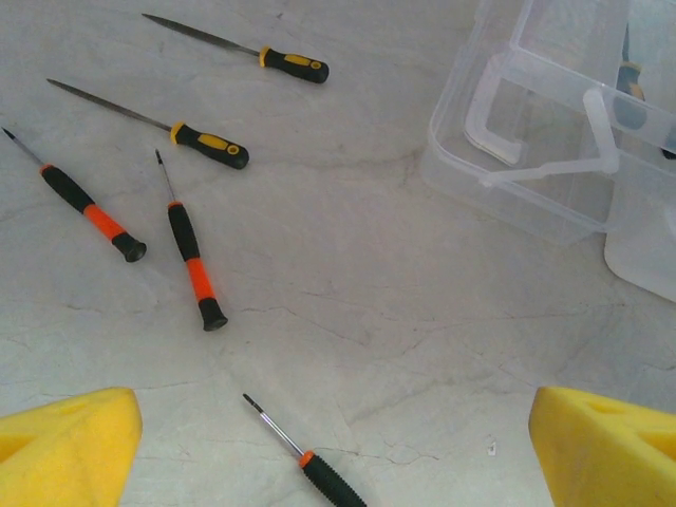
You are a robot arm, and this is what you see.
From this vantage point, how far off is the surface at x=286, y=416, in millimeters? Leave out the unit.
254
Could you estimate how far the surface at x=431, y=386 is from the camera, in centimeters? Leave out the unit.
27.4
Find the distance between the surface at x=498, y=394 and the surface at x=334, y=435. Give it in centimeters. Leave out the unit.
11.4
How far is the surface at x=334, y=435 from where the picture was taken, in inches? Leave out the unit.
10.0
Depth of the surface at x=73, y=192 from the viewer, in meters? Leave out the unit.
0.280
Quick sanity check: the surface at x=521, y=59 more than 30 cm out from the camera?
Nope.
